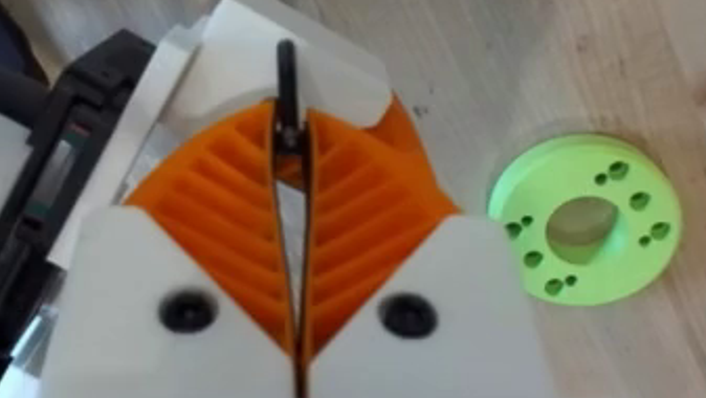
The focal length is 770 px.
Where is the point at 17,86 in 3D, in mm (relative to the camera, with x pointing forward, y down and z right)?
(213, -32, -97)

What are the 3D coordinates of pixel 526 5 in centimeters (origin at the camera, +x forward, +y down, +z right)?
(35.6, -9.0, 8.0)

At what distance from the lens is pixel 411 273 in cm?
13.0

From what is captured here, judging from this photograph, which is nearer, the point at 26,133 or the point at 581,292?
the point at 26,133

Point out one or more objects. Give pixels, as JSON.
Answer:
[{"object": "thin black screw", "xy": [285, 103]}]

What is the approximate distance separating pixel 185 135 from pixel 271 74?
27 millimetres

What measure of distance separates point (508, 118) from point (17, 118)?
243 millimetres

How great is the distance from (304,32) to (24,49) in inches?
8.96

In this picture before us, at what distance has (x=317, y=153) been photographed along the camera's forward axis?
0.163m

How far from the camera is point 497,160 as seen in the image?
1.281 ft

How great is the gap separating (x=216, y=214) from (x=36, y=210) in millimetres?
78

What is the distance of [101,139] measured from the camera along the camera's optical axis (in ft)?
0.623

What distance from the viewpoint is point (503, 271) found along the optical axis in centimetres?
13.2

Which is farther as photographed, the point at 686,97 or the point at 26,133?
the point at 686,97

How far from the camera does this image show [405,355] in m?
0.116

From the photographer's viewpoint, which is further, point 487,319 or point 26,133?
point 26,133

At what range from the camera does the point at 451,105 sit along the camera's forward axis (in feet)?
1.245

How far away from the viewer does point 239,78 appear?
19.2cm
